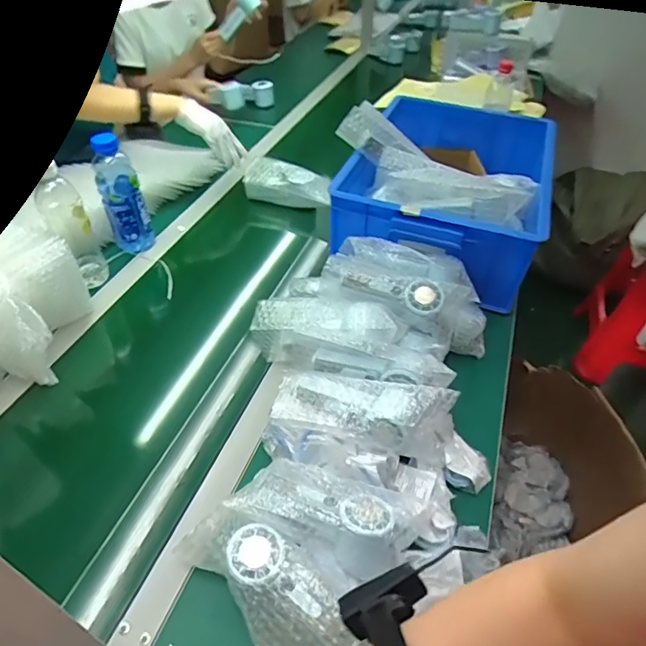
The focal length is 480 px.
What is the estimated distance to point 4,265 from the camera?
0.681 metres

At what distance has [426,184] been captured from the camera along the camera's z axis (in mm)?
744

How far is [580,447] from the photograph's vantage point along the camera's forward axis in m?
1.324

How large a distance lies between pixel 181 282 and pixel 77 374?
439 millimetres

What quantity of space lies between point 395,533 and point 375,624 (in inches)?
5.05

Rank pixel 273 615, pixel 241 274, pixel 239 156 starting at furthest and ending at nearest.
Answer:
pixel 241 274 > pixel 239 156 > pixel 273 615

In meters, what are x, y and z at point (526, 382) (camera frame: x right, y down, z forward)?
(0.519, 0.151, 1.226)

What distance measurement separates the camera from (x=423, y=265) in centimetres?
73.2

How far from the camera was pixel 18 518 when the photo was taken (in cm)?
78.7

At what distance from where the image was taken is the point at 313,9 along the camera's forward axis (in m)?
1.957

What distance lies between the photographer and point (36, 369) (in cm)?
67.3

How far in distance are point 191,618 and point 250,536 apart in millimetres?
102

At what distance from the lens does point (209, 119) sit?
959 millimetres

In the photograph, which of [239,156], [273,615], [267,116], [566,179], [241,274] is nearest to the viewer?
[273,615]

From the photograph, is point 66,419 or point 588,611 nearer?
point 588,611

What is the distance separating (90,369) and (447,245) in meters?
0.638

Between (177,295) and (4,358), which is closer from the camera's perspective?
(4,358)

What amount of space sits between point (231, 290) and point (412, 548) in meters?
0.846

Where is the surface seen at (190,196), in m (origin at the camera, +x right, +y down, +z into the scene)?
(-0.293, -0.280, 1.066)

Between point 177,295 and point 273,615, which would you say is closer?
point 273,615

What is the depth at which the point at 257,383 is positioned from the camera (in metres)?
0.731

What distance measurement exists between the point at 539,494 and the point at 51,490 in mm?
1163

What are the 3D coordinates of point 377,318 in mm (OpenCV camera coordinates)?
(72, -5, 628)
